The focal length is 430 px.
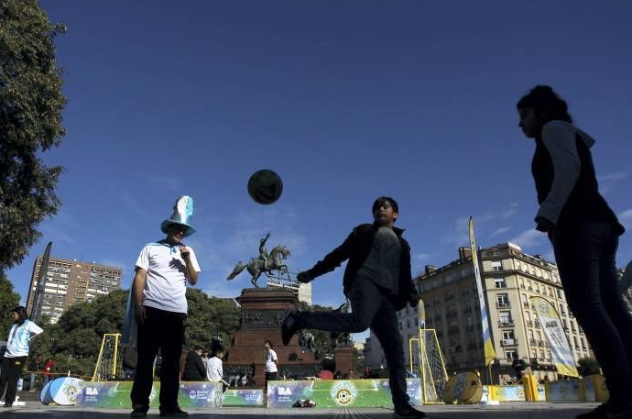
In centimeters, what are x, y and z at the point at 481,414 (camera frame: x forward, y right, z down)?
(379, 145, 180)

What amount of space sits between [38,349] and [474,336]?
57508 mm

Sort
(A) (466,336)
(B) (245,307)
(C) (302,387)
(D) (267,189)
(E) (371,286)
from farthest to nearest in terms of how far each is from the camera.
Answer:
1. (A) (466,336)
2. (B) (245,307)
3. (C) (302,387)
4. (D) (267,189)
5. (E) (371,286)

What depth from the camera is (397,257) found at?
407 centimetres

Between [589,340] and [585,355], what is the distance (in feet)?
277

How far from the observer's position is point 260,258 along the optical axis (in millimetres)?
25585

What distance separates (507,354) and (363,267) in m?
69.0

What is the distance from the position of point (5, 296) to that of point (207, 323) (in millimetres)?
21999

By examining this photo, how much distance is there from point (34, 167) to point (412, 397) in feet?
39.0

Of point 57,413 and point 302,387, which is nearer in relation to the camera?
point 57,413

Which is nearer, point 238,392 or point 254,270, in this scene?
point 238,392

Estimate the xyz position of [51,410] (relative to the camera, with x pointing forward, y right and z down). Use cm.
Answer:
(538, -337, 256)

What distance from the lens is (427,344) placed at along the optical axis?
12.5m

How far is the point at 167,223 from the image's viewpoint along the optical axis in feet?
15.5

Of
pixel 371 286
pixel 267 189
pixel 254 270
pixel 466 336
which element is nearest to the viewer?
pixel 371 286

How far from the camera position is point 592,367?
2181 inches

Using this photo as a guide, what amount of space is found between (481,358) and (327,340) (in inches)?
952

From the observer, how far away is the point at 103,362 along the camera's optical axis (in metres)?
12.3

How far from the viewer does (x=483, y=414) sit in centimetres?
379

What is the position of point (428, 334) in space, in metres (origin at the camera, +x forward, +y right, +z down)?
(12.61, 3.26, 3.63)

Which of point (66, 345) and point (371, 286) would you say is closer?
point (371, 286)

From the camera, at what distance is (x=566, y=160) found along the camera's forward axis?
2708 millimetres

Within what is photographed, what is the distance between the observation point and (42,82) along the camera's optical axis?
11815mm
